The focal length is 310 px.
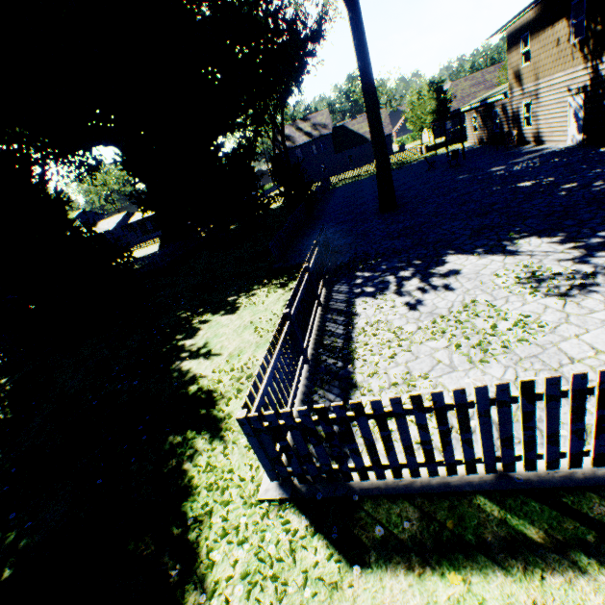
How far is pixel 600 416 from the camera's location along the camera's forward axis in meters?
2.74

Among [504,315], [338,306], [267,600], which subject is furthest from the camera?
[338,306]

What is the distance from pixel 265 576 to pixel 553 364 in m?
4.54

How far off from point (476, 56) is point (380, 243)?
9427 cm

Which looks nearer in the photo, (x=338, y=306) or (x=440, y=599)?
(x=440, y=599)

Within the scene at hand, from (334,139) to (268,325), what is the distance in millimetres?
59032

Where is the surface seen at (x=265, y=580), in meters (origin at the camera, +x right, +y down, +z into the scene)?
(-0.37, 2.85, 3.14)

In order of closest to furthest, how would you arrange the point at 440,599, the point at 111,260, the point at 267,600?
1. the point at 440,599
2. the point at 267,600
3. the point at 111,260

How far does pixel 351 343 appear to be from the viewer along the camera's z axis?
253 inches

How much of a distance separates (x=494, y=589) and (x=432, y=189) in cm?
1857

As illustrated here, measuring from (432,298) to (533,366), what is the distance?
110 inches

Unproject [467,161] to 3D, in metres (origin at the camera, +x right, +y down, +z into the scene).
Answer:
(12.05, -10.27, 22.43)

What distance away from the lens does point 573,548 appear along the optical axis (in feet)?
8.55

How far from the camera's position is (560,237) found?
7606mm

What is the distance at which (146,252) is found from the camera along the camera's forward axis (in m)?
41.5

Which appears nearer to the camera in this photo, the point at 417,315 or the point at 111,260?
the point at 417,315

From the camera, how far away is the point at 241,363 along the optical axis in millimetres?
7211

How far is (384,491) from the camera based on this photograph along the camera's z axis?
3.52 meters

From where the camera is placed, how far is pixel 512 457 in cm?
312

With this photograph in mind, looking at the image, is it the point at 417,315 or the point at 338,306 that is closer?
the point at 417,315

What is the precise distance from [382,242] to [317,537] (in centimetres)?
1019

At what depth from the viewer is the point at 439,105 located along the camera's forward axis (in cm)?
3593

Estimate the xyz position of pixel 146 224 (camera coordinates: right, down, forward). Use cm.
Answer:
(-3215, -1608, 6388)
